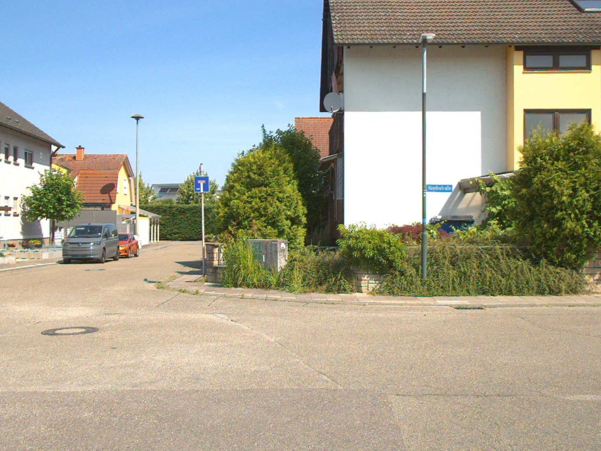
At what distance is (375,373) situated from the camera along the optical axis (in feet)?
21.7

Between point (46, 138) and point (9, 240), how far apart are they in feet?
25.0

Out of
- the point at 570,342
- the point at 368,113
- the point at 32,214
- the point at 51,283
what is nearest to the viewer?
the point at 570,342

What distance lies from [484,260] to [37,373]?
1015 cm

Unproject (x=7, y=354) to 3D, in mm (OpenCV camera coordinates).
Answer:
(-3379, 1423, 7525)

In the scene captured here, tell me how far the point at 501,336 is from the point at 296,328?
2869 mm

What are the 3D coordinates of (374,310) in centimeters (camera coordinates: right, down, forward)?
(130, 142, 1167)

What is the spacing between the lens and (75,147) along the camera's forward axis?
208 feet

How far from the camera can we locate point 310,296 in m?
13.6

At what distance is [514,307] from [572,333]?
10.0 ft

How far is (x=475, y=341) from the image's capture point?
8660mm

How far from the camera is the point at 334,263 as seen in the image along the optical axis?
14967 millimetres

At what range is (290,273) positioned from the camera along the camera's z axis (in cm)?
1537

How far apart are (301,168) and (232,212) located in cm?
650

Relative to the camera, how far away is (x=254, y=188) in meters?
21.4

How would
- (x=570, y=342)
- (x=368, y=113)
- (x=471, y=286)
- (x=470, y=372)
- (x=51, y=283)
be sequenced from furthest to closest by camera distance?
1. (x=368, y=113)
2. (x=51, y=283)
3. (x=471, y=286)
4. (x=570, y=342)
5. (x=470, y=372)

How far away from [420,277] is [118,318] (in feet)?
21.1

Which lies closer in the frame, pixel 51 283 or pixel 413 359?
pixel 413 359

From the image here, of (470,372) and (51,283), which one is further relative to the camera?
(51,283)

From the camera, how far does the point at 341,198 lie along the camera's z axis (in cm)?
2158

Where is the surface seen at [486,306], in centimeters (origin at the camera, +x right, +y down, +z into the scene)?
(353, 146, 1272)

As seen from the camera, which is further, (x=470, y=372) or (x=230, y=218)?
(x=230, y=218)

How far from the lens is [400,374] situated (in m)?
6.63
